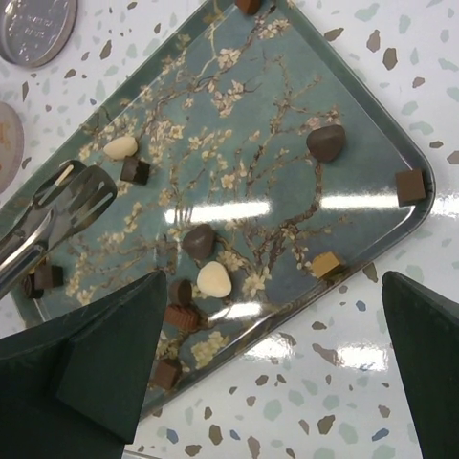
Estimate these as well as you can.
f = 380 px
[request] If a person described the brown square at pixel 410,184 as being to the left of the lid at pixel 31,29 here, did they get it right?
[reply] No
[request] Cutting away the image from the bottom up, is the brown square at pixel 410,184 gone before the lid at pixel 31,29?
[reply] Yes
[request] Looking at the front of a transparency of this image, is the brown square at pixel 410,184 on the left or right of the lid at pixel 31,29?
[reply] Right
